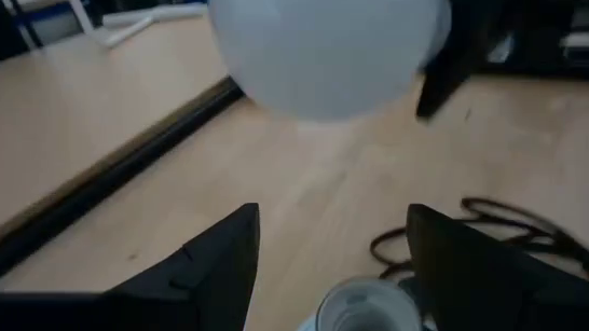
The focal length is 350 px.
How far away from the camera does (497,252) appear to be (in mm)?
72

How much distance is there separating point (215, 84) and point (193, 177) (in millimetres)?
228

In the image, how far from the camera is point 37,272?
28.9 cm

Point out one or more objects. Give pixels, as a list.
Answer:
- socket (368, 312)

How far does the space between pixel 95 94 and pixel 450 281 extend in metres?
0.655

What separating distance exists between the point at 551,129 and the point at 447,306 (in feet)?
1.149

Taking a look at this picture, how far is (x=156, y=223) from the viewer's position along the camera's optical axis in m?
0.315

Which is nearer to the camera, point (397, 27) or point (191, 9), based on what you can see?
point (397, 27)

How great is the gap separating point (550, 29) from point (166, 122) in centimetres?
48.5

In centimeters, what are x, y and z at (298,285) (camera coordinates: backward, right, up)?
(-24.3, 0.3, -8.3)

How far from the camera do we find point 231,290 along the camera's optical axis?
7.7cm

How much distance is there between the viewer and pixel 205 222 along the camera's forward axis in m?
0.307

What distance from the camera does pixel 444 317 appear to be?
0.274 ft

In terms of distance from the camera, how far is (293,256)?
0.264m

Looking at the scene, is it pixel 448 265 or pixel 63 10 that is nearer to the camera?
pixel 448 265

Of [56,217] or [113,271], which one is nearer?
[113,271]

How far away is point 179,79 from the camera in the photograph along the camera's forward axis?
593mm

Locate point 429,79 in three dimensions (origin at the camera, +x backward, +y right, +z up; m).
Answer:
(-0.145, 0.057, 0.036)
